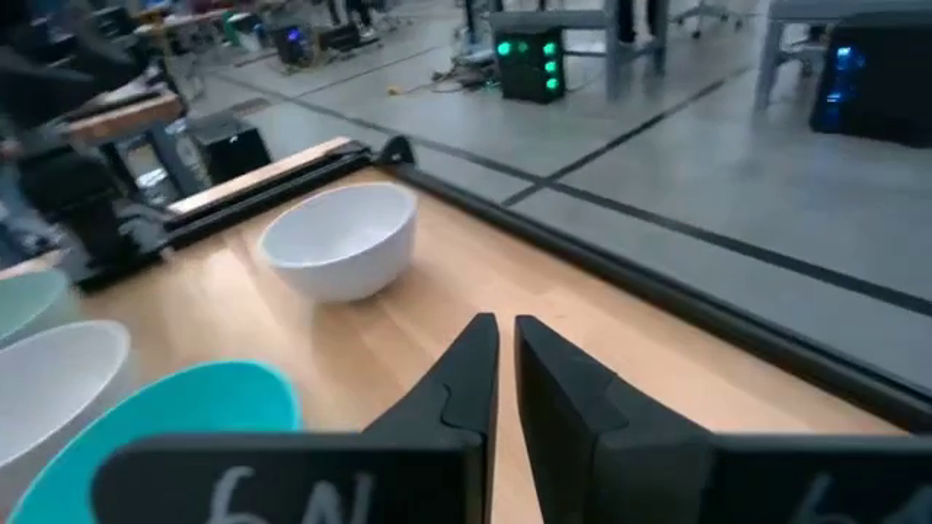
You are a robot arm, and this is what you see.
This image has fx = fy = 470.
What distance lies between the teal bowl at 227,395 and the tips of the gripper in cm?
=> 27.1cm
Distance from the jaw tips to the top white bowl at 338,242 along the approach axis in cm?
=> 40.6cm
Gripper needs to go left or right to reach the top white bowl at 338,242?
=> Left
